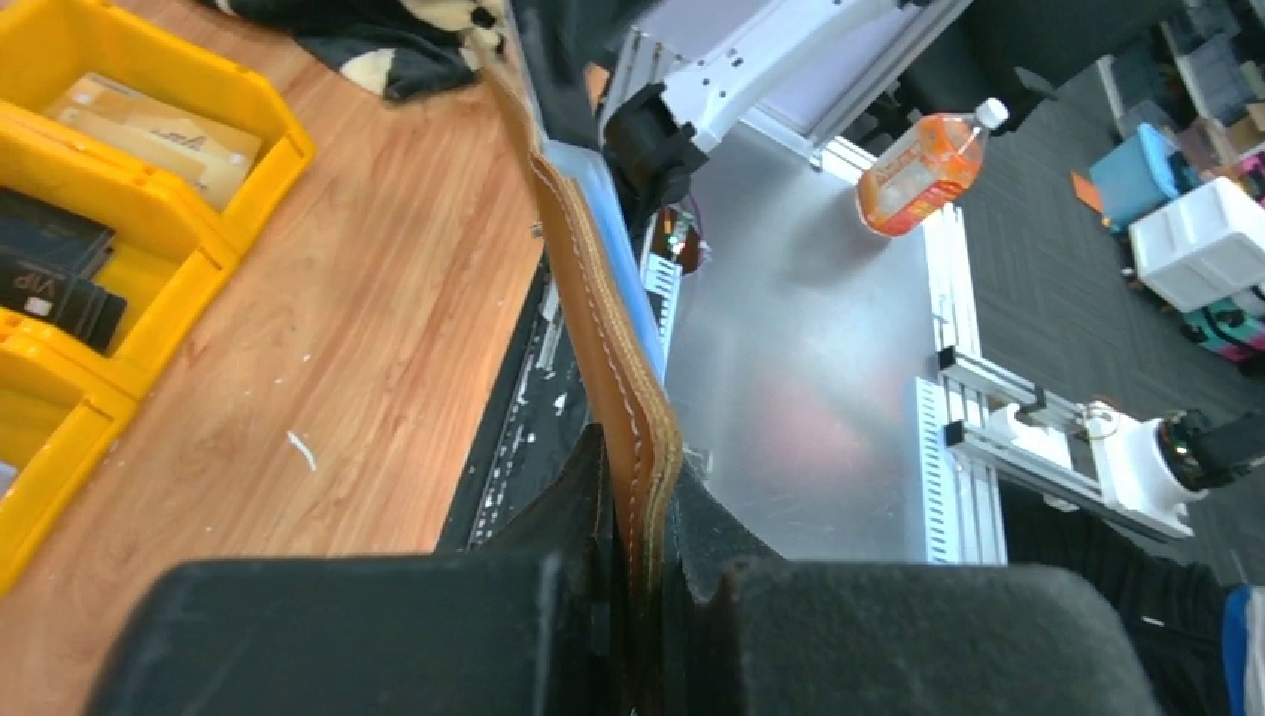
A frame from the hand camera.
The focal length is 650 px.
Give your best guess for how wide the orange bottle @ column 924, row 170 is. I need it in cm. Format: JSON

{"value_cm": 10.1}

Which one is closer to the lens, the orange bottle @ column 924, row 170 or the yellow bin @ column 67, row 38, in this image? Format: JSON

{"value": "yellow bin"}

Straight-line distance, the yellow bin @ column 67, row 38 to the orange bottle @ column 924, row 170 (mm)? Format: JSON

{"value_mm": 823}

